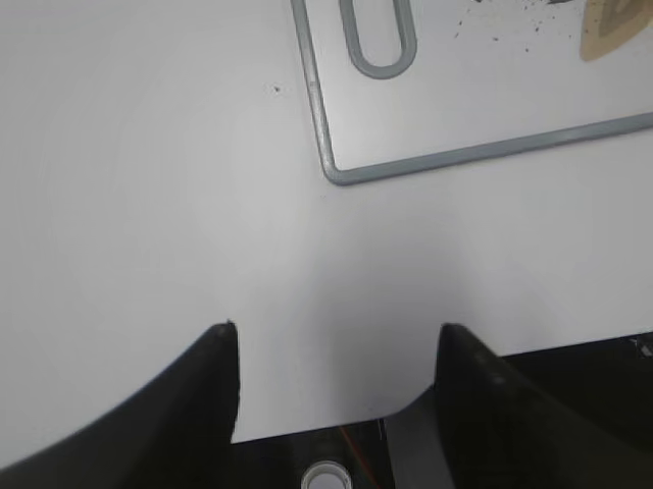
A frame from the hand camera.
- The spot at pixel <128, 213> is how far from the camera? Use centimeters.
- The camera is 28.2 centimeters from the spot at pixel <128, 213>.
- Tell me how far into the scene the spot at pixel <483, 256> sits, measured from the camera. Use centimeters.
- 28.4 centimeters, roughly.
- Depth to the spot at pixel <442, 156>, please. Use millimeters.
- Looks like 277 millimeters.
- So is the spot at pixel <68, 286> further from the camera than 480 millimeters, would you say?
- No
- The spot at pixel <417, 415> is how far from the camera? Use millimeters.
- Estimated at 286 millimeters.
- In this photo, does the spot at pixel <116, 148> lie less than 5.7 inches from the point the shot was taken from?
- No
